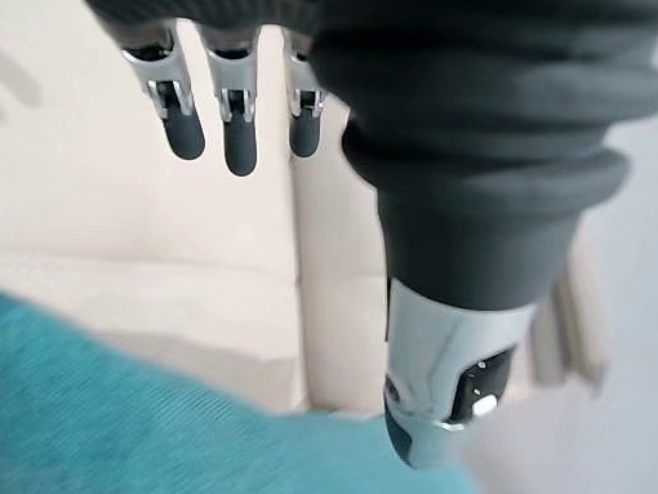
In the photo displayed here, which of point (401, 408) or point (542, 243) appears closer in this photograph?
point (542, 243)

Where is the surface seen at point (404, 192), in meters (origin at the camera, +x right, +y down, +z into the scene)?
(0.011, -0.008, 0.059)

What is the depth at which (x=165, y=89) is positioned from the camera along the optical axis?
0.445ft

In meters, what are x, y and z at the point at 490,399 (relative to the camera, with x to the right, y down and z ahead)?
(0.031, 0.030, 0.079)

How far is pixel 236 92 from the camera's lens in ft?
0.480

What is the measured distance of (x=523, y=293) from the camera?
65 mm

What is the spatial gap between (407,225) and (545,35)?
1.17 inches

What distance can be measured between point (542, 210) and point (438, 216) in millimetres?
14

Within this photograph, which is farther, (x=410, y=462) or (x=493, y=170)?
(x=410, y=462)

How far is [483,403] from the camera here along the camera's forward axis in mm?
79

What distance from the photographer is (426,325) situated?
0.071m

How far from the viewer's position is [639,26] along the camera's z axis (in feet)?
0.153

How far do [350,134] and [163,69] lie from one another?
9.4 centimetres

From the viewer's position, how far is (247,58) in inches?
5.24

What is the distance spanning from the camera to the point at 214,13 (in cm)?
6.8

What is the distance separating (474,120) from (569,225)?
0.078 feet

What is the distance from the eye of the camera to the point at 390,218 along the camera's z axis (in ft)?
0.216

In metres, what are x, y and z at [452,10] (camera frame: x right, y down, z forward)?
(0.014, -0.027, 0.045)

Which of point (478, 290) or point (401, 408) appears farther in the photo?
point (401, 408)

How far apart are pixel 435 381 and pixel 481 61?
2.20 inches
